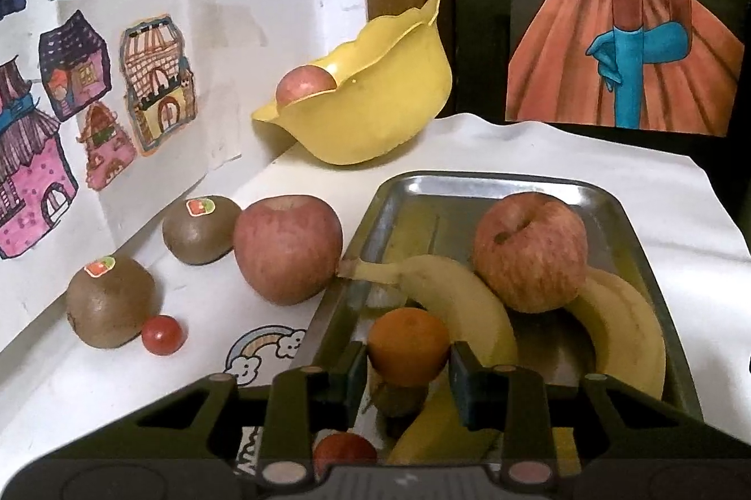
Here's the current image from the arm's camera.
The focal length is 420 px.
Q1. Which is narrower when measured in real life, the cherry tomato at [164, 336] or the red apple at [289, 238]? Return JSON.
A1. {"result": "cherry tomato"}

Q2. If the metal tray at [420, 211] were pushed to the cherry tomato at [164, 336], would it move closer to the viewer or farther from the viewer? Return JSON.
A2. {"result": "closer"}

Q3. To place the metal tray at [420, 211] at the cherry tomato at [164, 336], which direction across the image would it travel, left or right? Return JSON.
A3. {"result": "left"}

Q4. Using the white cloth at [725, 300] as the anchor, say whether the red apple is right or left of it in the image. Return JSON.
A4. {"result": "left"}

Q5. The metal tray at [420, 211] is where the red apple needs to go. Does it have to move closer to the camera or farther from the camera? Return JSON.
A5. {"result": "farther"}

Q6. Along the camera's depth axis, is the metal tray at [420, 211] closer or farther than the white cloth at [725, 300]? Return JSON.
A6. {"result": "farther"}

